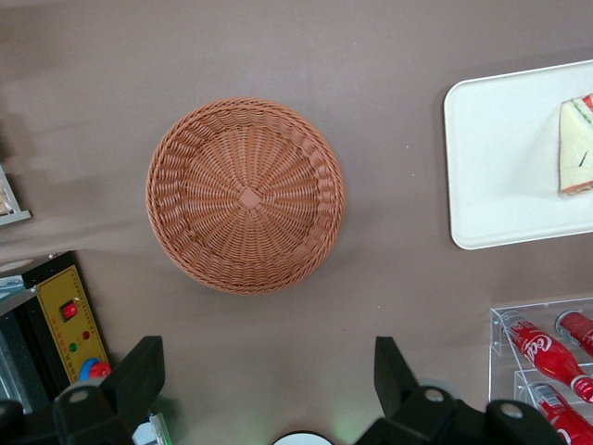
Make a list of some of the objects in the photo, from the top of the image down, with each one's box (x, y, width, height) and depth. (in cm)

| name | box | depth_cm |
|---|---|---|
| white rectangular tray | [444, 60, 149, 189] | 55.4 |
| brown wicker basket | [146, 97, 199, 197] | 56.9 |
| black and yellow machine | [0, 251, 110, 161] | 52.4 |
| white round object | [0, 259, 32, 14] | 57.9 |
| clear plastic organizer | [489, 297, 104, 126] | 65.5 |
| red soda bottle | [501, 311, 92, 92] | 51.8 |
| red soda bottle | [520, 383, 73, 62] | 49.4 |

